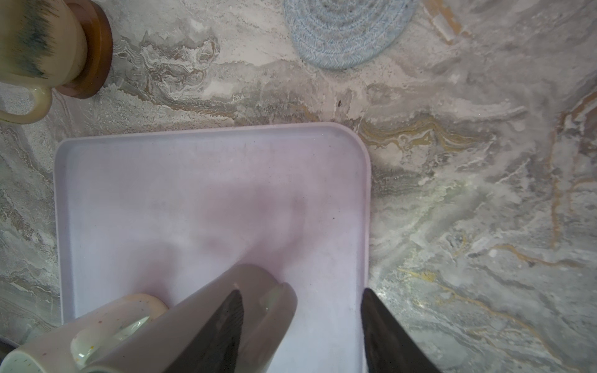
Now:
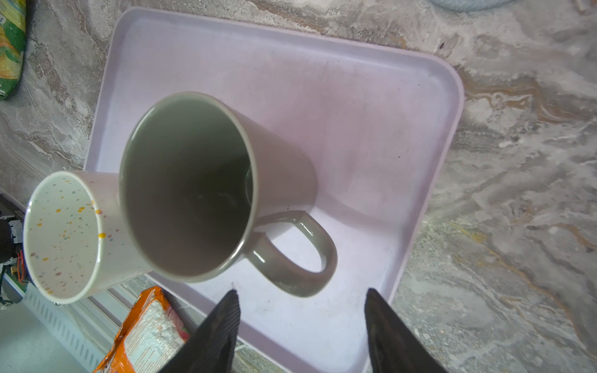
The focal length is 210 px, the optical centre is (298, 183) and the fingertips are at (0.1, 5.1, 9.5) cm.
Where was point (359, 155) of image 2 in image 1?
[298, 225]
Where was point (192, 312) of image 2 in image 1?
out of view
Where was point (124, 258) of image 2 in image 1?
out of view
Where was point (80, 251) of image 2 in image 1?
out of view
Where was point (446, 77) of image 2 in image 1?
[348, 137]
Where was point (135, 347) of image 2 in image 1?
out of view
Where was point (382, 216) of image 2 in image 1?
[336, 278]
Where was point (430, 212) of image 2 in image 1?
[378, 263]
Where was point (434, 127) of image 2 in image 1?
[355, 183]
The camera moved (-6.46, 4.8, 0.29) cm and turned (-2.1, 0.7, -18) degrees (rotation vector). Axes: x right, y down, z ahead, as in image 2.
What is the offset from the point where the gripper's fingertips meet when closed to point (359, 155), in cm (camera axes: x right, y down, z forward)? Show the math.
In image 1: (298, 225)
Lens distortion: small
With the camera's turn undone = (298, 225) rotated by (2.1, -0.7, 18) degrees = (284, 215)
Disparity in x = 284 − 359 = -75 px
Pixels from centre = 284 − 298 = -14 px
Depth = (focal length × move right − pixels from centre × move ahead) / disparity = (210 × (-6.46) − (-14) × 0.29) / (-75) = (-1356.6 − (-4.06)) / (-75) = -1352.54 / (-75) = 18.0 cm
Right of the camera ≈ 5.2 cm
Down from the camera ≈ -2.2 cm
Offset = (right, down, depth) − fingertips = (5.2, -2.2, 18.0) − (0.1, 5.1, 9.5) = (5.1, -7.3, 8.5) cm
If I closed now, would that point be between the fingertips? no
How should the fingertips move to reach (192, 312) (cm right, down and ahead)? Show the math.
In image 1: out of view, so can't triangulate
Estimated depth ≈ 23.7 cm
Right of the camera ≈ -12.0 cm
Down from the camera ≈ 13.7 cm
Offset = (right, down, depth) − fingertips = (-12.0, 13.7, 23.7) − (0.1, 5.1, 9.5) = (-12.1, 8.6, 14.2) cm
If I closed now, would that point be between the fingertips? no
